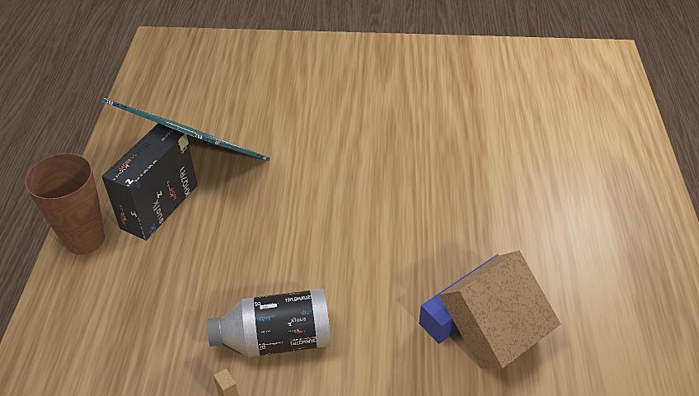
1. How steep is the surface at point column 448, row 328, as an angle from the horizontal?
Around 90°
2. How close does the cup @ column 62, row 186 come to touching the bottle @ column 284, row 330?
Around 19.8cm
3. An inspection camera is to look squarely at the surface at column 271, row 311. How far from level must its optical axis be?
Around 82°
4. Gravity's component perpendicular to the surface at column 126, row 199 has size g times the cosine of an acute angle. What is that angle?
Around 90°
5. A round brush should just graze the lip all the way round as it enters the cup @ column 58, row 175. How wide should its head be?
Around 7.2cm
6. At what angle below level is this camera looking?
Around 47°
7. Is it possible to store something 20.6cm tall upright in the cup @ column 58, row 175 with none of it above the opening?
No
